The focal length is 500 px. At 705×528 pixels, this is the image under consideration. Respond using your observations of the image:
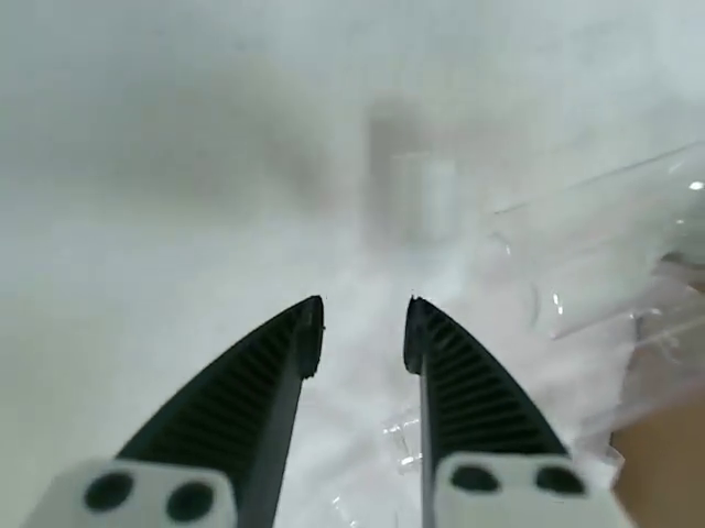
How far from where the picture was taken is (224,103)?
134 millimetres

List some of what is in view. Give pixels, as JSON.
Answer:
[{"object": "box", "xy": [666, 484]}]

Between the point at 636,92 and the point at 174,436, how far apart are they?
0.18 m

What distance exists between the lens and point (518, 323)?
0.587 ft

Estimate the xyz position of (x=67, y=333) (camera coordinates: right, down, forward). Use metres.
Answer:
(-0.080, 0.019, 0.136)

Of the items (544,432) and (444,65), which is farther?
(444,65)

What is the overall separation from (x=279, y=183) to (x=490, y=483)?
0.10 metres

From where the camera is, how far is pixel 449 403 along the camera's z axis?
0.10 meters

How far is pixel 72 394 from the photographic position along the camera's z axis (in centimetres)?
14.0

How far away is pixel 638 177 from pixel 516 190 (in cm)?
5.0

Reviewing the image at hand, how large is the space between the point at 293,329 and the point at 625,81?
139 mm

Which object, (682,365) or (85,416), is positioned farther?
(682,365)

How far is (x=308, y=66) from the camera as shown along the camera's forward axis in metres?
0.14

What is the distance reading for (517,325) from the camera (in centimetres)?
17.9

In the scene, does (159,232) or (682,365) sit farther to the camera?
(682,365)

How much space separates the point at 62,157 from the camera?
125 millimetres

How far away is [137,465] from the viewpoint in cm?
7.7

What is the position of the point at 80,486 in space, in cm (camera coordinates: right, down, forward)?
(-4.1, 3.3, 7.3)
